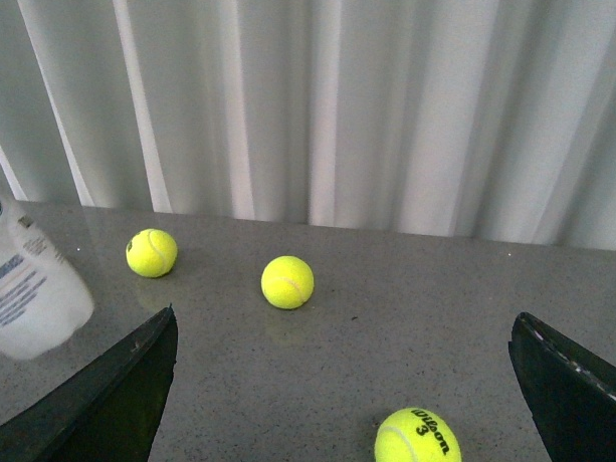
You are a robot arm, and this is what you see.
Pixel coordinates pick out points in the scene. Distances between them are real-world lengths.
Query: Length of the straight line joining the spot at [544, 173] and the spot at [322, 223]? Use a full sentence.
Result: The spot at [544, 173] and the spot at [322, 223] are 362 mm apart.
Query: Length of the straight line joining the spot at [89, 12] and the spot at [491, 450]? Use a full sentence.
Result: The spot at [89, 12] and the spot at [491, 450] are 751 mm apart.
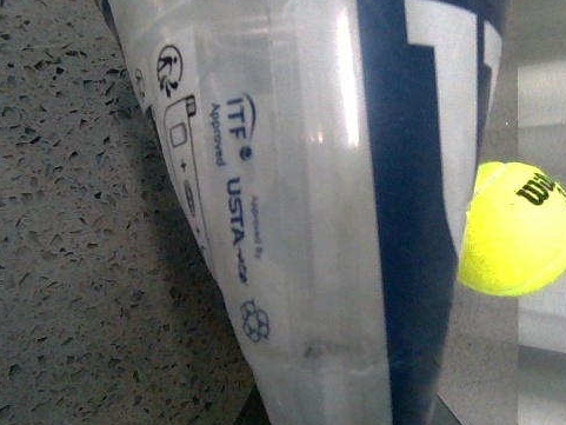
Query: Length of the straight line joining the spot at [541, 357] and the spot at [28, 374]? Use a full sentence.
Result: The spot at [541, 357] and the spot at [28, 374] are 436 mm apart.
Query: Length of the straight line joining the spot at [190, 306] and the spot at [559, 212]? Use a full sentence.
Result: The spot at [190, 306] and the spot at [559, 212] are 173 mm apart.
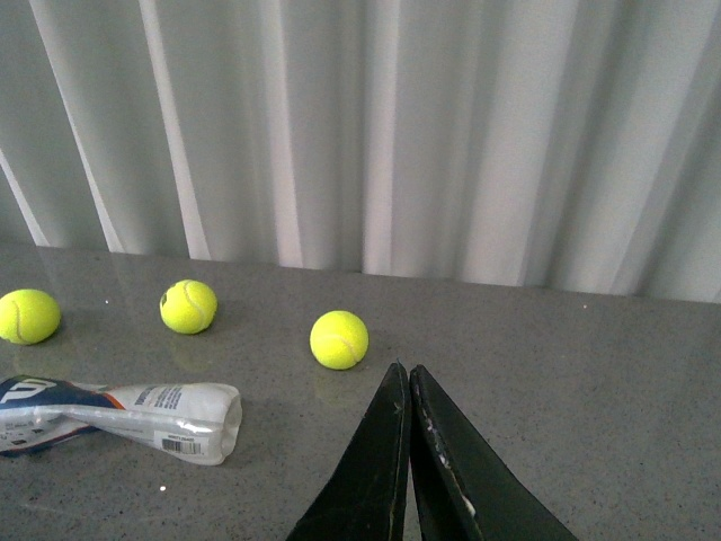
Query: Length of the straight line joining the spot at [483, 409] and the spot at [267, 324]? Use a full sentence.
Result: The spot at [483, 409] and the spot at [267, 324] are 294 mm apart.
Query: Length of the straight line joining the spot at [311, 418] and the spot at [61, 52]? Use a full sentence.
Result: The spot at [311, 418] and the spot at [61, 52] are 562 mm apart.
